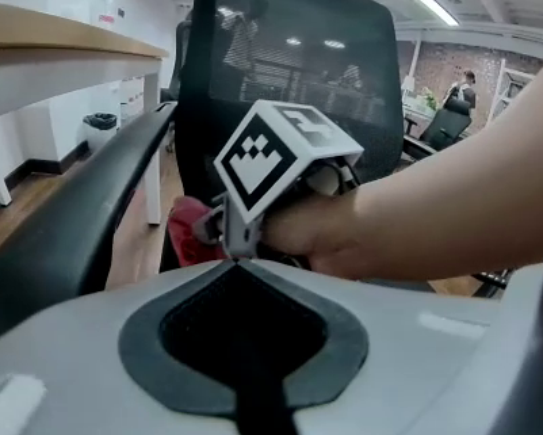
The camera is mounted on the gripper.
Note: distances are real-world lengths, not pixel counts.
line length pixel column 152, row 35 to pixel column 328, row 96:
425.3 centimetres.
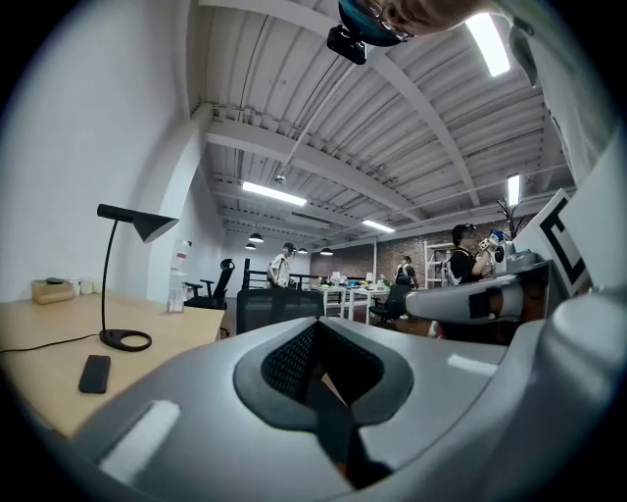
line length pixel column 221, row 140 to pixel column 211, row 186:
169.1 centimetres.
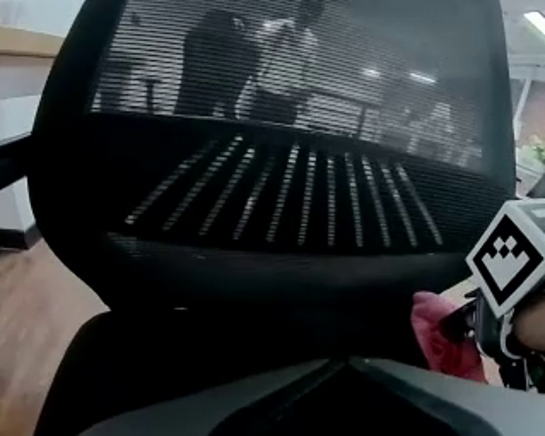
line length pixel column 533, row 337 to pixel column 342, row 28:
31.0 centimetres.
